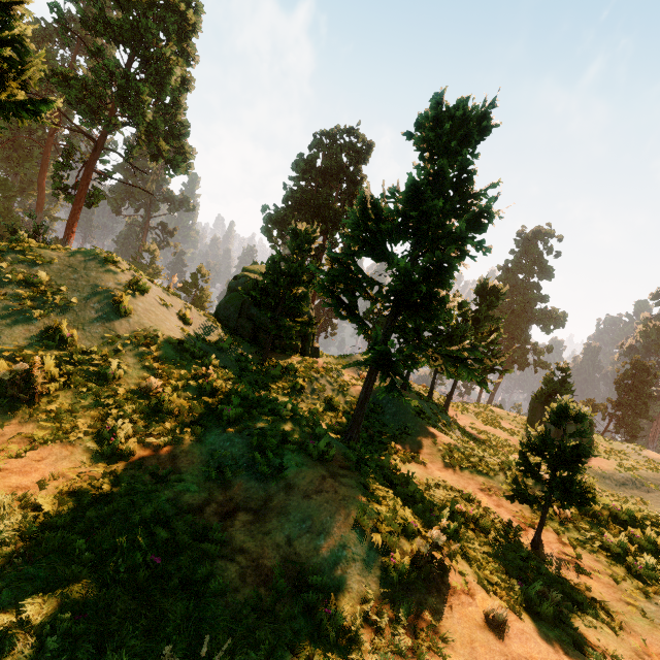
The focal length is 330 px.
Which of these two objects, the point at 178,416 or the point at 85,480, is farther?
the point at 178,416

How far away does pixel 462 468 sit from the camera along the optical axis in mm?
11305

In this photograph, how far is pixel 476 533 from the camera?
766cm

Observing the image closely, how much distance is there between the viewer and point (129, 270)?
36.8 feet

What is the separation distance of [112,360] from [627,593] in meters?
12.3

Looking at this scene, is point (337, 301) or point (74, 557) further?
point (337, 301)

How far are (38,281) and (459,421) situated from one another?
26789 mm

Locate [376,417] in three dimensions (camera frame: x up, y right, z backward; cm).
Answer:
(-371, 200, -1406)

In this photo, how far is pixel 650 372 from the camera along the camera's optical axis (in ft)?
169

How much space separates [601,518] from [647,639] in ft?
11.9

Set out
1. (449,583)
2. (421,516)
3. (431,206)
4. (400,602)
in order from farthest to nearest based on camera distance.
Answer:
(431,206) > (421,516) > (449,583) > (400,602)

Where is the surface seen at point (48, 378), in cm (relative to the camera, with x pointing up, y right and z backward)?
(-104, -595, -698)

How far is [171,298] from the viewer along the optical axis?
42.2ft

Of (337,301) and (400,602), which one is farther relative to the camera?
(337,301)

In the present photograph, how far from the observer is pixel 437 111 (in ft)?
30.7

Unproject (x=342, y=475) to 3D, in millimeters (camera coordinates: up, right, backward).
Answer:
(-3071, 271, -6945)

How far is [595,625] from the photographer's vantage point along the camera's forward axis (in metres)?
5.91

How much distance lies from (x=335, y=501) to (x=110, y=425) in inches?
184

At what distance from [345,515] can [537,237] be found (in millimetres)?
71306

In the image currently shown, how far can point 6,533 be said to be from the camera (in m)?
4.13

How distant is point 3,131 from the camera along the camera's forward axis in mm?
56938

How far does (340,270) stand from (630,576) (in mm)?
9978

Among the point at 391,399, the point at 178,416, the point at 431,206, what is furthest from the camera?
the point at 391,399
